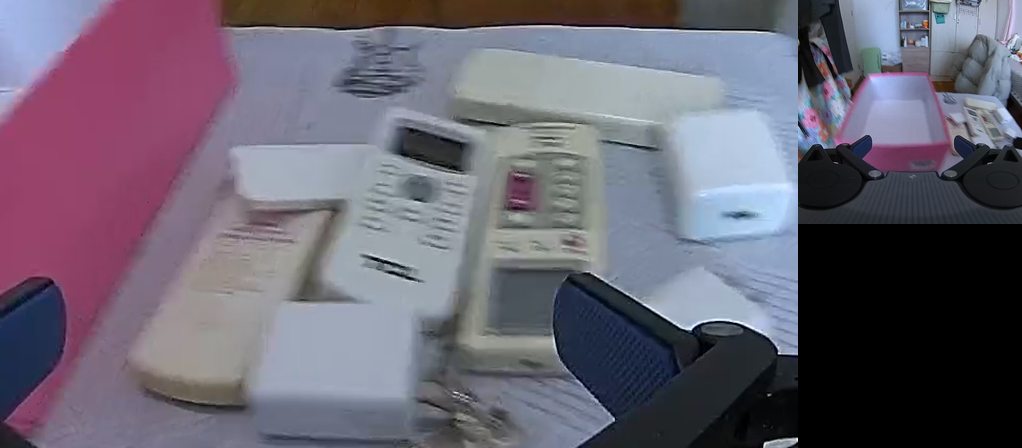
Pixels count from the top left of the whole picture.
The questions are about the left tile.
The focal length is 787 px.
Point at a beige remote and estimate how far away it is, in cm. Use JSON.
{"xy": [228, 300], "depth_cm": 31.9}
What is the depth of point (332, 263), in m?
0.314
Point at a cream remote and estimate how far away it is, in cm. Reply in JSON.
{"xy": [539, 242], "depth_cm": 31.4}
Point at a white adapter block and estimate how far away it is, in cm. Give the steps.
Pixel: (339, 373)
Endpoints: (252, 367), (420, 374)
Size in pixels = sqrt((420 - 252)^2 + (374 - 367)^2) = 168 px
Real size: about 6.0 cm
Depth = focal length * real size / size in pixels = 787 * 6.0 / 168 = 28.1 cm
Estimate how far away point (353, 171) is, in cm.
37.6
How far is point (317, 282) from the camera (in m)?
0.312
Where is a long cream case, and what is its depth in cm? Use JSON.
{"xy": [581, 97], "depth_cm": 39.2}
